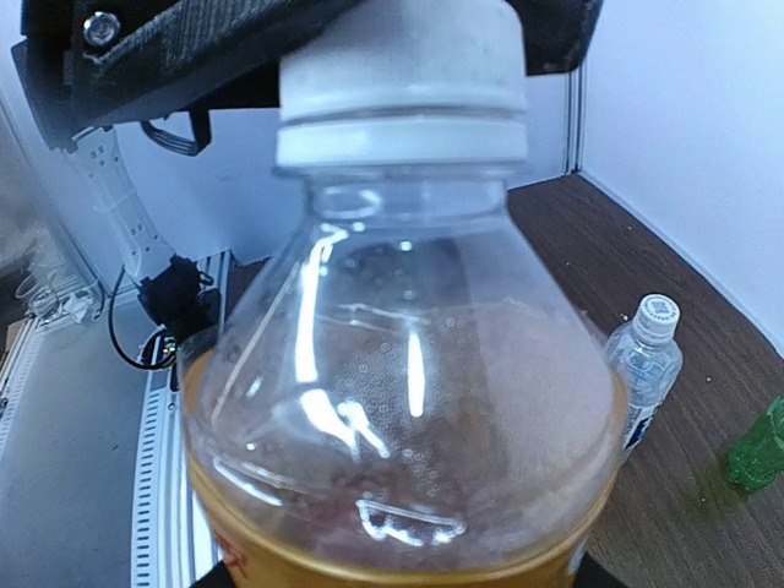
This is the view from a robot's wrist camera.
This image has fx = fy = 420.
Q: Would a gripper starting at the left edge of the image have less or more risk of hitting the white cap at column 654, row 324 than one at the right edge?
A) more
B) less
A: B) less
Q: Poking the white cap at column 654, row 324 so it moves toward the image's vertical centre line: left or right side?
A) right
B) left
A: A) right
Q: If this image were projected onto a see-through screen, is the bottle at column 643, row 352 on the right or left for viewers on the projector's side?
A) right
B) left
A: A) right
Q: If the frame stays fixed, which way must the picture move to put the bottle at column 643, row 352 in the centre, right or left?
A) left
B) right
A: A) left
